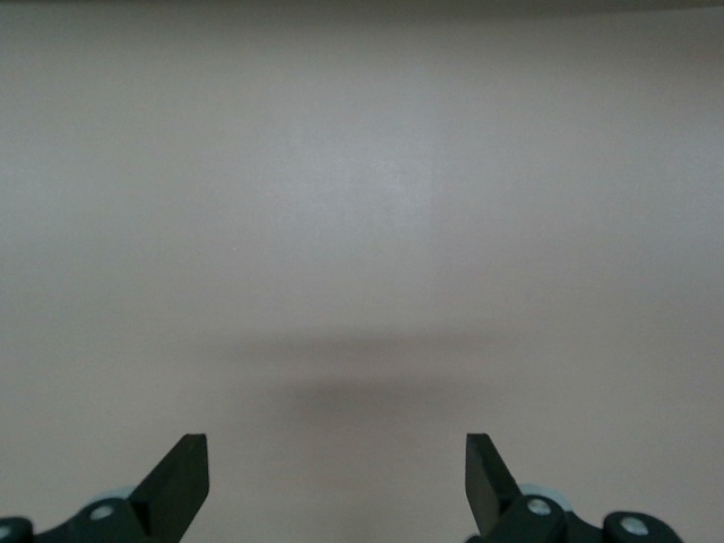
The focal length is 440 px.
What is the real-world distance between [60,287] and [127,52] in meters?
0.335

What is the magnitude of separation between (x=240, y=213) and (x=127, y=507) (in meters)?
0.523

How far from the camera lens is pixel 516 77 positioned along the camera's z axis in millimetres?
579

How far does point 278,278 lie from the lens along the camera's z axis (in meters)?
0.603

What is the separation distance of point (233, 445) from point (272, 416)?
70mm

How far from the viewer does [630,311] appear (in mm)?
600

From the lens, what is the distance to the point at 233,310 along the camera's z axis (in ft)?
1.993

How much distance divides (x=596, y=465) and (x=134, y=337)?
678 mm

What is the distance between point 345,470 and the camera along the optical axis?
24.50 inches

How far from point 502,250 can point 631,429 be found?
1.030 ft

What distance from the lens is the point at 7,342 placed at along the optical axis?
0.615 m

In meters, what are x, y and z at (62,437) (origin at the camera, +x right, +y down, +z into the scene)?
(-0.435, 0.231, 0.624)

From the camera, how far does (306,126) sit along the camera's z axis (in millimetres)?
588

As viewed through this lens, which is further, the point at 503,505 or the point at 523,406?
the point at 523,406

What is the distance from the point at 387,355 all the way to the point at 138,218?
392 mm

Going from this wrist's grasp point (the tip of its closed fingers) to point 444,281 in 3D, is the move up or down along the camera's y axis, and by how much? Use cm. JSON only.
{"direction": "up", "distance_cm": 5.6}

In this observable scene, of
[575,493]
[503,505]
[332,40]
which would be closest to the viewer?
[503,505]

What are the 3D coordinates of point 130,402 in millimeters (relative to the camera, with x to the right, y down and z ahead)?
(-334, 179, 619)

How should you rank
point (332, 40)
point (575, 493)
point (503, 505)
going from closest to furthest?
point (503, 505)
point (332, 40)
point (575, 493)

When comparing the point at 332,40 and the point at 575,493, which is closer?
the point at 332,40

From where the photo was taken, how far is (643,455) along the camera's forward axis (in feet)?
2.018

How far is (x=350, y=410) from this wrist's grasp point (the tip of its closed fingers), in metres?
0.468

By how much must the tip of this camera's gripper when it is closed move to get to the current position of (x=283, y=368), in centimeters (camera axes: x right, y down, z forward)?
(-10.4, 6.6, 44.8)

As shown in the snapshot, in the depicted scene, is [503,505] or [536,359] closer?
[503,505]

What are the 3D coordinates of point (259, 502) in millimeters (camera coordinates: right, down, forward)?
(-152, 326, 627)

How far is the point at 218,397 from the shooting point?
0.617 m

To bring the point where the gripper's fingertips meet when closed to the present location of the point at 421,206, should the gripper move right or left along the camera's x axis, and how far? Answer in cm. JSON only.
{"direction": "right", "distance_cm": 8.6}
